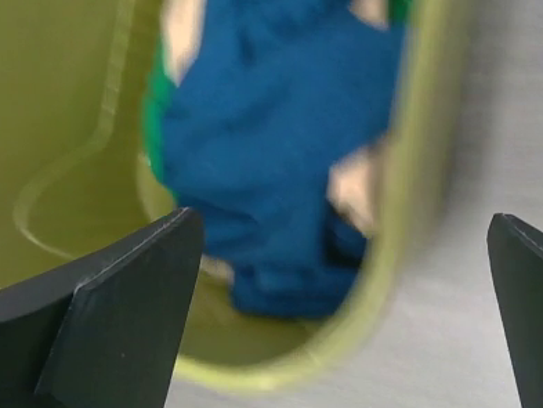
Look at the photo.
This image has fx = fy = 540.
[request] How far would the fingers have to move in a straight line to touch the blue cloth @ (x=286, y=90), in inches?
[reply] About 6.0 in
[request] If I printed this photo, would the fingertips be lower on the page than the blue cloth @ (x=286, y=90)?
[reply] Yes
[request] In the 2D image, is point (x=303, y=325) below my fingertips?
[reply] Yes
